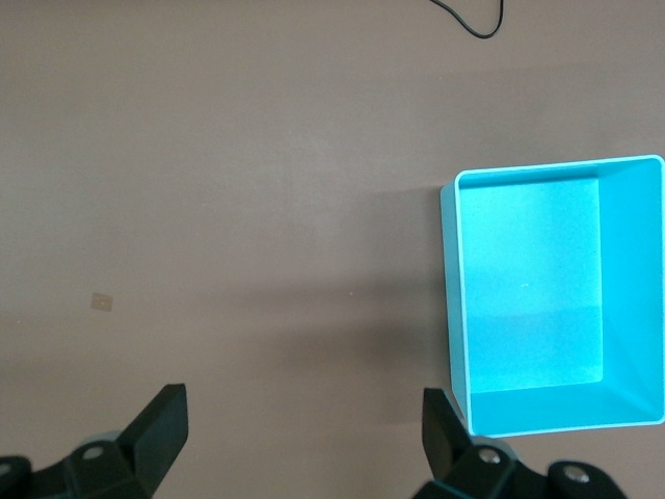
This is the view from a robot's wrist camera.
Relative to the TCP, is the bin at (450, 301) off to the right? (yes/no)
Yes.

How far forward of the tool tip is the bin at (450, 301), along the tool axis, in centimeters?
37.2 cm forward.

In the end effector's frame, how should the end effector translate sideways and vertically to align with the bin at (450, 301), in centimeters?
17.0 cm right; 5.2 cm down.

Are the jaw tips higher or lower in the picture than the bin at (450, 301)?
Lower.

